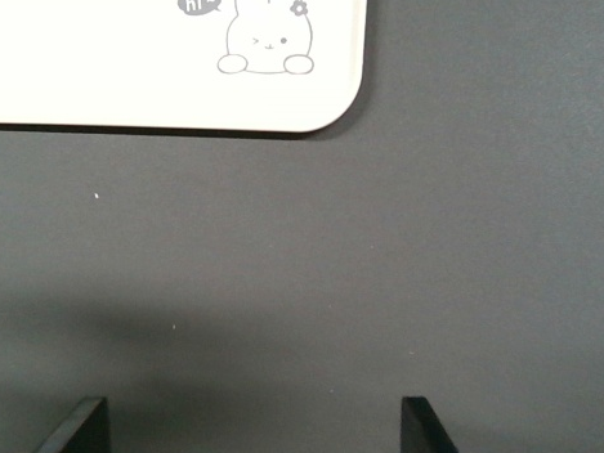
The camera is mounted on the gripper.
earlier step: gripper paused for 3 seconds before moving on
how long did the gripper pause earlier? 3 seconds
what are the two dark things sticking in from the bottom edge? they look like the tips of the gripper's fingers.
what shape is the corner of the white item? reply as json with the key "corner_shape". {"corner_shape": "rounded"}
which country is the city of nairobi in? kenya
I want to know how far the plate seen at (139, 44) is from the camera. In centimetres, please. 31.7
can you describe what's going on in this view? the camera looks down at a plain dark grey surface with a few tiny pale specks on it. a flat white item with a cartoon drawing pokes in at the top left, and two dark gripper tips show at the bottom edge. the gripper isn't holding anything that can be seen.
